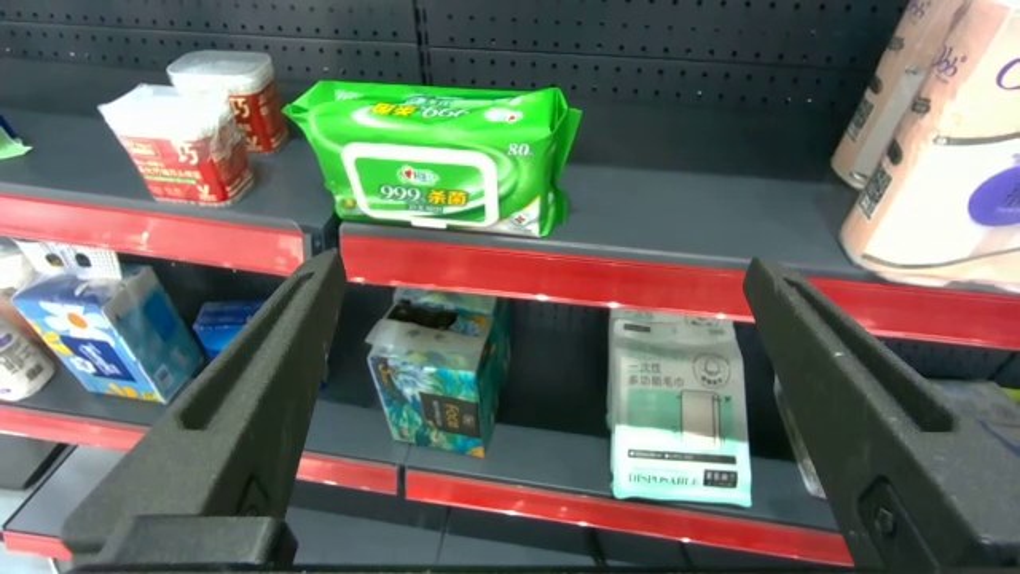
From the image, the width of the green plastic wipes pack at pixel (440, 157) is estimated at 10.4 centimeters.
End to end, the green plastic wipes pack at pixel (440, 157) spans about 18.1 centimeters.
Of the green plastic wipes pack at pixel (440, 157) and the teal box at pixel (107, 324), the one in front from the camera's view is the green plastic wipes pack.
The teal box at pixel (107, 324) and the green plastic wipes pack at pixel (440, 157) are 52.7 centimeters apart.
